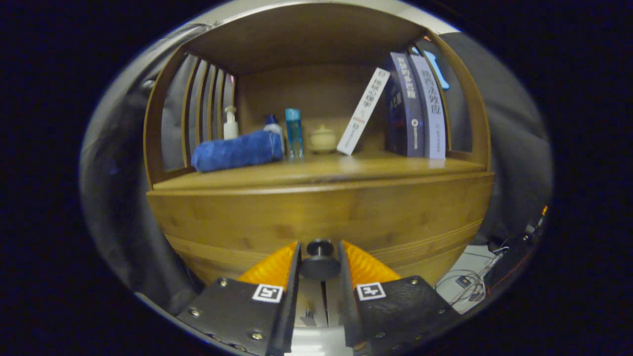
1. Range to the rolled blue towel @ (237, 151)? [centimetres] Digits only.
26.4
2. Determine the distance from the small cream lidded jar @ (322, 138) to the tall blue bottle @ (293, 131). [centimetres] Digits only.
8.2
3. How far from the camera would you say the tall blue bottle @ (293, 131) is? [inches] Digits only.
16.4
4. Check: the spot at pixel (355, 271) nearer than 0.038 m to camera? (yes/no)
No.
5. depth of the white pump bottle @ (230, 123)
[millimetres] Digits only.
396
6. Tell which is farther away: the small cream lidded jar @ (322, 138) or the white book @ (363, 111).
small cream lidded jar
